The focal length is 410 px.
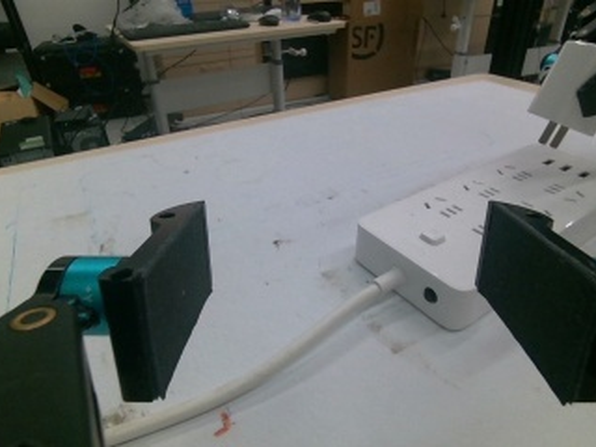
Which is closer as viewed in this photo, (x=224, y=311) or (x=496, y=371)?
(x=496, y=371)

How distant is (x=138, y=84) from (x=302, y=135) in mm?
2382

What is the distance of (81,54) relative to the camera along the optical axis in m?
2.345

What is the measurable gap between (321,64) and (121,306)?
282.5 cm

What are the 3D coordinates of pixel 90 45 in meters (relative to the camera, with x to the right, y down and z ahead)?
(-1.187, -1.017, 2.330)

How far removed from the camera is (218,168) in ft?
1.321

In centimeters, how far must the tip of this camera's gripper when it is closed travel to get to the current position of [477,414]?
12.8

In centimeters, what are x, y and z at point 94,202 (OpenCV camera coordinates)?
(-17.8, -1.9, 35.8)

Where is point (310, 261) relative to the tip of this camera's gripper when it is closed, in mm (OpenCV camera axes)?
(-5, 24, 164)

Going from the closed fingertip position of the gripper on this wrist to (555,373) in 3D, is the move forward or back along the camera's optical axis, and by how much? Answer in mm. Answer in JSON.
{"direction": "back", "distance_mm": 34}

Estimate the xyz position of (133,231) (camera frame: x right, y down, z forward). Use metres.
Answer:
(-0.127, 0.007, 0.316)

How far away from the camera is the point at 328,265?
27.1cm

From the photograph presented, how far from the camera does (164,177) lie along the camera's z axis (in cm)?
39.2

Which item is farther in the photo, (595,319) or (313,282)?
(313,282)

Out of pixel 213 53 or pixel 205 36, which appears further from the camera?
pixel 213 53

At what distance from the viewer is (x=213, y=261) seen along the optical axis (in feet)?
0.921

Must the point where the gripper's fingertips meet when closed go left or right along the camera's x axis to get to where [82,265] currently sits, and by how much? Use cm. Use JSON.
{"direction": "left", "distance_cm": 5.6}

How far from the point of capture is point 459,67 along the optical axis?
2.160 meters

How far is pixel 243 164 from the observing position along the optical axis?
0.409m

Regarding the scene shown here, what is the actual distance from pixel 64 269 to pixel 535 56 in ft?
9.099

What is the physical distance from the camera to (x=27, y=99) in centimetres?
199.5

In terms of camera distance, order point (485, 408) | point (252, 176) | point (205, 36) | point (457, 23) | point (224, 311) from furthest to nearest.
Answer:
point (457, 23) > point (205, 36) > point (252, 176) > point (224, 311) > point (485, 408)

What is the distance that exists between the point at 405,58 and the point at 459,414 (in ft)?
9.198

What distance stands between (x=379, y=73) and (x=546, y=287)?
276.7cm

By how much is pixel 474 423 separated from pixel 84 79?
277.1 cm

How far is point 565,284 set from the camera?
7.5 cm

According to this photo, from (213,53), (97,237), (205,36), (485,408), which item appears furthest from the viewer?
(213,53)
